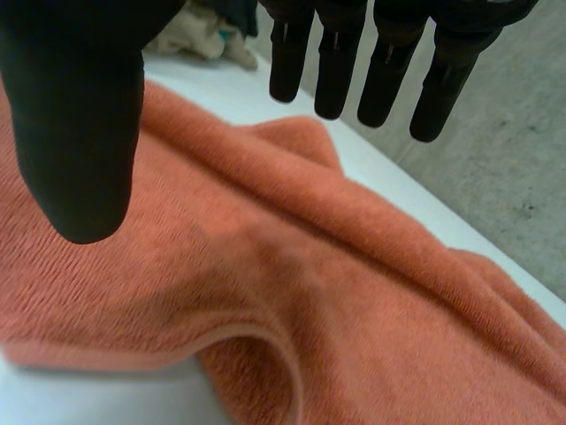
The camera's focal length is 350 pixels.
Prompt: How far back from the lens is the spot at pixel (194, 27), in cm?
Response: 48.2

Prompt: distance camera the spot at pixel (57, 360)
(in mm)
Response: 145

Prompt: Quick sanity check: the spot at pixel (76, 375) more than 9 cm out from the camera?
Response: yes

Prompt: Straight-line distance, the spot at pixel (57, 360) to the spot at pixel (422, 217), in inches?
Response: 19.3

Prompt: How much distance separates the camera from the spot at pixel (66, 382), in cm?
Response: 14.6

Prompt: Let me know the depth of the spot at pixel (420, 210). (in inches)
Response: 21.2

